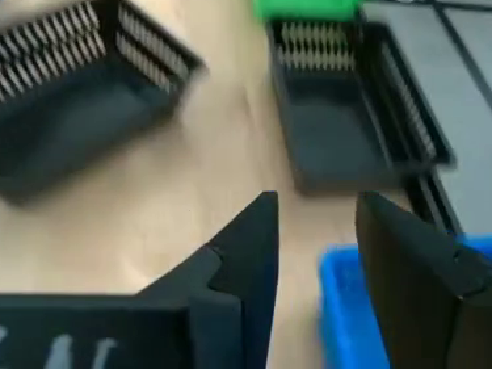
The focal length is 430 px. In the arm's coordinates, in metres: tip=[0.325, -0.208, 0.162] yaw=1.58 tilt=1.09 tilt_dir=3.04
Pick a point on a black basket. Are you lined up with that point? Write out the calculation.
Black basket: at (42, 92)
Going straight down, the gripper lands at: (233, 364)
Error right in the image ~ -0.155 m
Error up in the image ~ 0.173 m
Image right, in the arm's axes = (cos(yaw), sin(yaw)) = (cos(1.58), sin(1.58)) = (-0.009, 1.000)
Image up, in the arm's axes = (-sin(yaw), cos(yaw)) = (-1.000, -0.009)
Move = error right * image right + error up * image up = -0.155 * (-0.009, 1.000) + 0.173 * (-1.000, -0.009) = (-0.172, -0.157) m
New position = tip + move = (0.325, -0.208) + (-0.172, -0.157) = (0.153, -0.365) m
Length of the move = sqrt((-0.172)**2 + (-0.157)**2) = 0.233 m
Lined up (within 0.02 m)? 0.233 >= 0.02, so no
